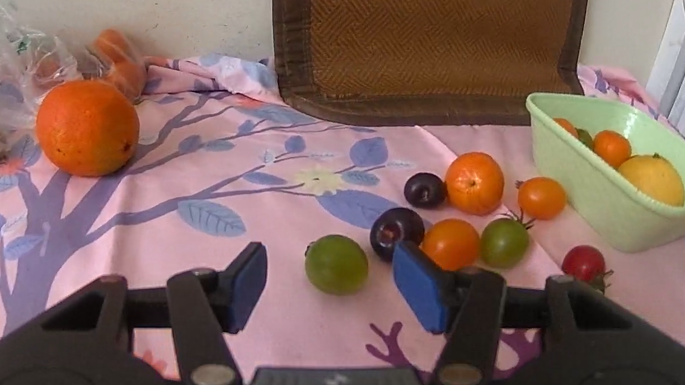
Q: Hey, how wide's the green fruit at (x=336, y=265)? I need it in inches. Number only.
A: 1.2
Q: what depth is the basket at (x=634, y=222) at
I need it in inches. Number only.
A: 8.7
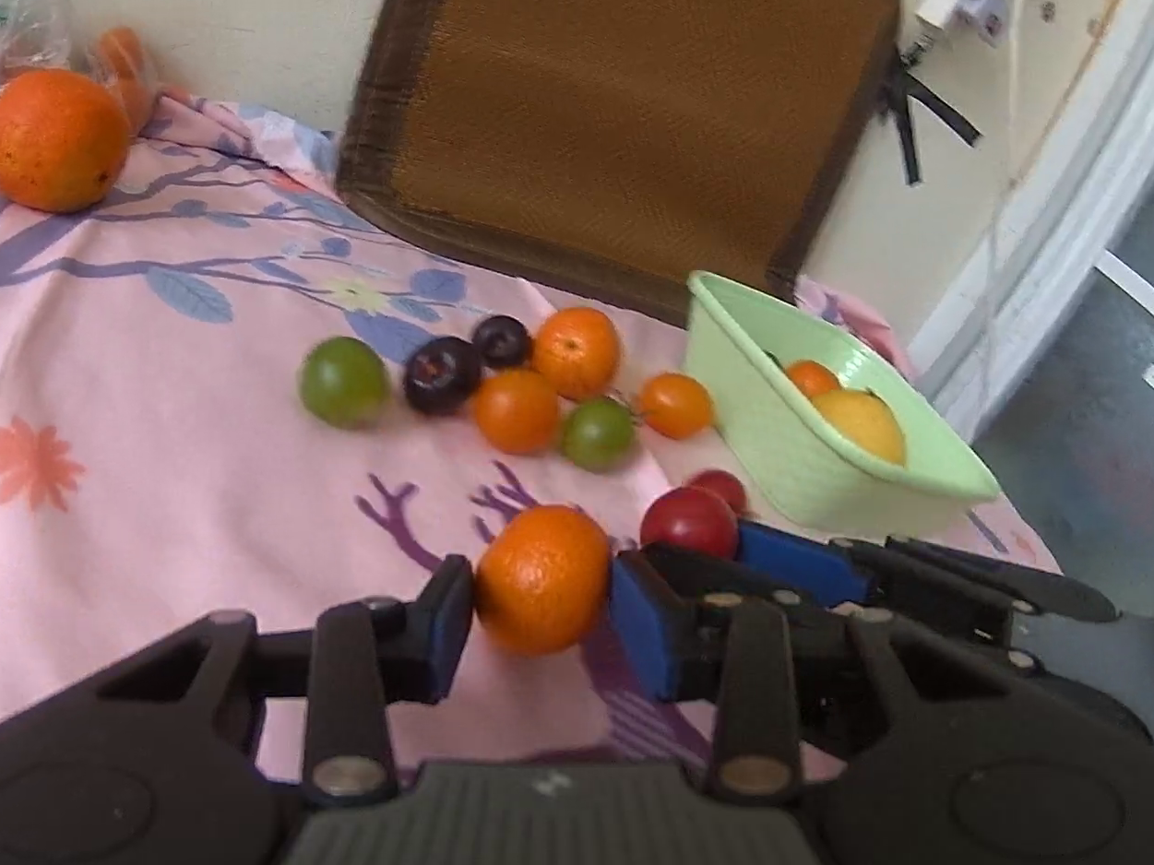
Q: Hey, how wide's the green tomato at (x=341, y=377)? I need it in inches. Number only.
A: 1.2
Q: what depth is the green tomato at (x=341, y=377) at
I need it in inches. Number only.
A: 8.2
